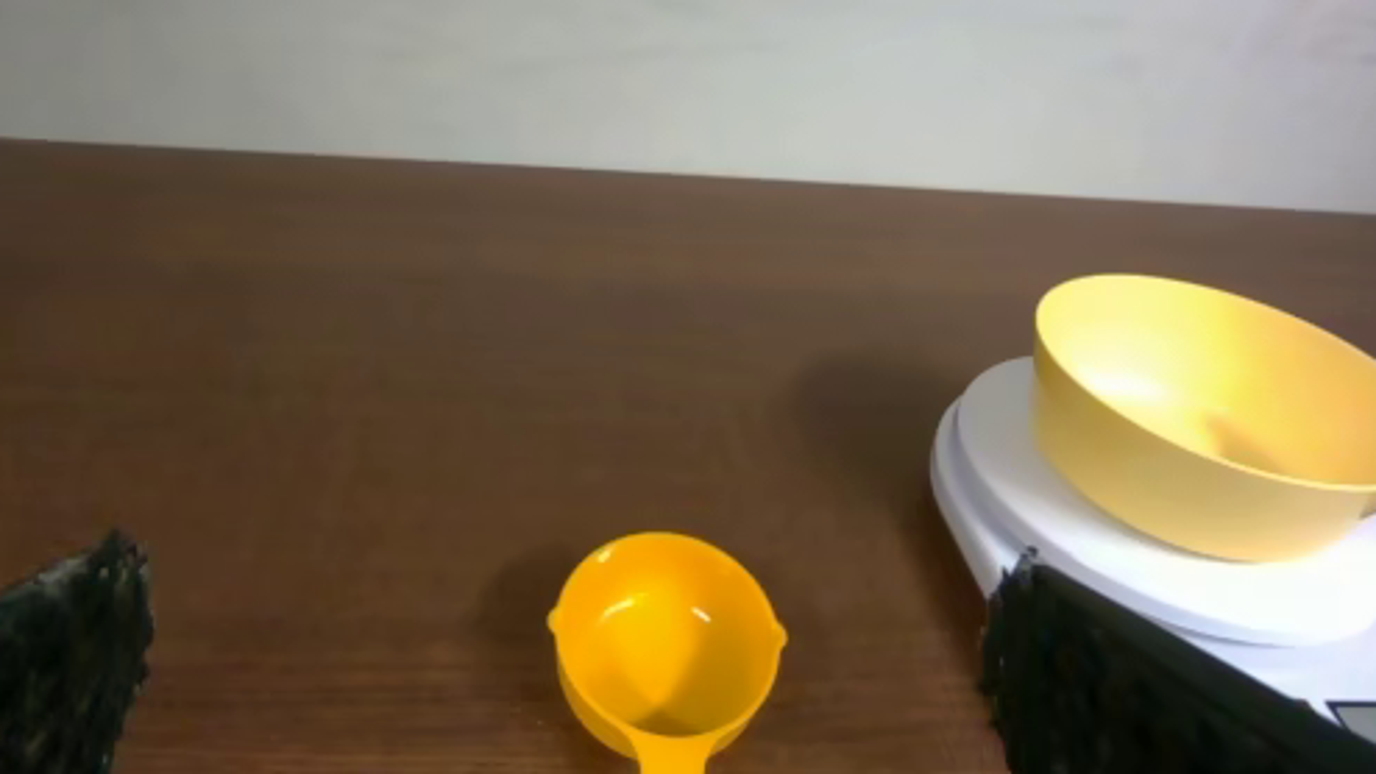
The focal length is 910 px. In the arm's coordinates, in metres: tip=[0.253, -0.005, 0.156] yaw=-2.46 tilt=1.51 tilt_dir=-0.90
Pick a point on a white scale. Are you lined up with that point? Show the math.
White scale: pixel (1327, 622)
Spot straight below the gripper: below the picture
Offset right in the picture ≈ 0.242 m
Offset up in the picture ≈ 0.125 m
Picture right, in the arm's axes = (cos(yaw), sin(yaw)) = (cos(-2.46), sin(-2.46)) = (-0.777, -0.630)
Picture up, in the arm's axes = (-sin(yaw), cos(yaw)) = (0.630, -0.777)
Move = offset right · picture right + offset up · picture up = 0.242 · (-0.777, -0.630) + 0.125 · (0.630, -0.777) = (-0.109, -0.250) m
Target = tip + move = (0.253, -0.005) + (-0.109, -0.250) = (0.144, -0.255) m
Distance to move = √((-0.109)² + (-0.250)²) = 0.273 m
Lined up (within 0.02 m)? 0.273 ≥ 0.02, so no
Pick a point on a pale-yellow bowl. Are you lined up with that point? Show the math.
Pale-yellow bowl: pixel (1229, 427)
Spot straight below the gripper: below the picture
Offset right in the picture ≈ 0.254 m
Offset up in the picture ≈ 0.202 m
Picture right, in the arm's axes = (cos(yaw), sin(yaw)) = (cos(-2.46), sin(-2.46)) = (-0.777, -0.630)
Picture up, in the arm's axes = (-sin(yaw), cos(yaw)) = (0.630, -0.777)
Move = offset right · picture right + offset up · picture up = 0.254 · (-0.777, -0.630) + 0.202 · (0.630, -0.777) = (-0.070, -0.317) m
Target = tip + move = (0.253, -0.005) + (-0.070, -0.317) = (0.183, -0.322) m
Distance to move = √((-0.070)² + (-0.317)²) = 0.325 m
Lined up (within 0.02 m)? 0.325 ≥ 0.02, so no
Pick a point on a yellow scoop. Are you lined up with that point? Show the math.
Yellow scoop: pixel (667, 627)
Spot straight below the gripper: below the picture
Offset right in the picture ≈ 0.037 m
Offset up in the picture ≈ 0.126 m
Picture right, in the arm's axes = (cos(yaw), sin(yaw)) = (cos(-2.46), sin(-2.46)) = (-0.777, -0.630)
Picture up, in the arm's axes = (-sin(yaw), cos(yaw)) = (0.630, -0.777)
Move = offset right · picture right + offset up · picture up = 0.037 · (-0.777, -0.630) + 0.126 · (0.630, -0.777) = (0.051, -0.121) m
Target = tip + move = (0.253, -0.005) + (0.051, -0.121) = (0.304, -0.126) m
Distance to move = √(0.051² + (-0.121)²) = 0.131 m
Lined up (within 0.02 m)? 0.131 ≥ 0.02, so no
